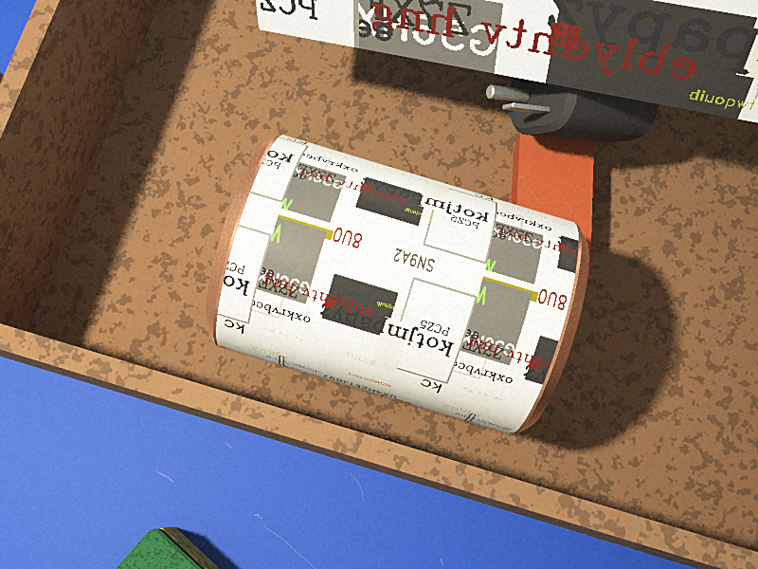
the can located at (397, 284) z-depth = 25.6 cm
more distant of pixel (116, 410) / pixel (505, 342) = pixel (116, 410)
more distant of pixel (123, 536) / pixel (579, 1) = pixel (123, 536)
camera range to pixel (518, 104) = 29.3 cm
